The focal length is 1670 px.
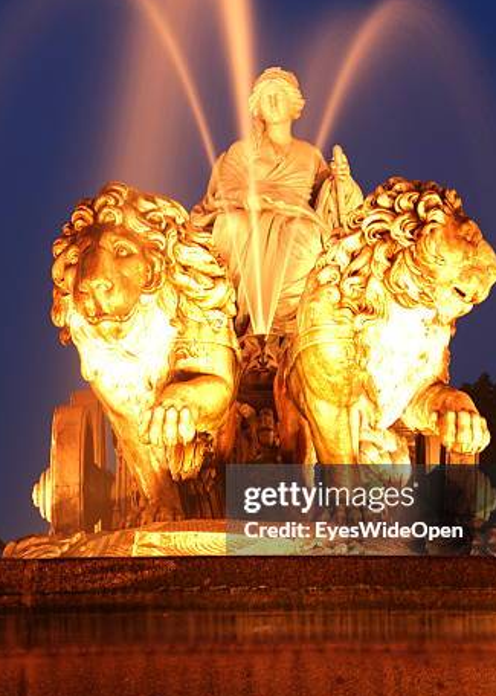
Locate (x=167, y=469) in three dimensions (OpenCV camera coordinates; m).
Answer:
(-0.42, 0.63, 8.62)

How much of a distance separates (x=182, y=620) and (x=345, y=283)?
312 centimetres

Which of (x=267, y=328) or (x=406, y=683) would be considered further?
(x=267, y=328)

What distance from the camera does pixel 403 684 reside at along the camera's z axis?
5.60 metres

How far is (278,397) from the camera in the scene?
9380mm

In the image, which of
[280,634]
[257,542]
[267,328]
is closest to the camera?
[280,634]

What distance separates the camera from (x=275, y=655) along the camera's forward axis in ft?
18.4

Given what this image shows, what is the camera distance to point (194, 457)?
8.47 meters

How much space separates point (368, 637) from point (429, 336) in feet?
10.1

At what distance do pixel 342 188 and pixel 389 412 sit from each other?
2.43 metres

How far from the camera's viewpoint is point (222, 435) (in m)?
8.77

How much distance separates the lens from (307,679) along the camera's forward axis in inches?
221

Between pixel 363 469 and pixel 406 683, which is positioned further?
pixel 363 469

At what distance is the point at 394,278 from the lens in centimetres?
829

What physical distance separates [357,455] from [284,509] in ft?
1.53

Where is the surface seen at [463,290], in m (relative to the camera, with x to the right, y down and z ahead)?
(1.07, -0.29, 8.30)

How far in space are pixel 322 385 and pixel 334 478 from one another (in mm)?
480

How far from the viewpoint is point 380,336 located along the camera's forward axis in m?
8.39

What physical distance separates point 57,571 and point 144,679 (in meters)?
0.47

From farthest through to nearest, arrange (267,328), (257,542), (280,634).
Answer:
(267,328), (257,542), (280,634)

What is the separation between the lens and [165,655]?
5631 millimetres

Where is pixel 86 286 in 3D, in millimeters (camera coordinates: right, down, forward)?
(-808, -309, 8344)

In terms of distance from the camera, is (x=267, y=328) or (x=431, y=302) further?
(x=267, y=328)
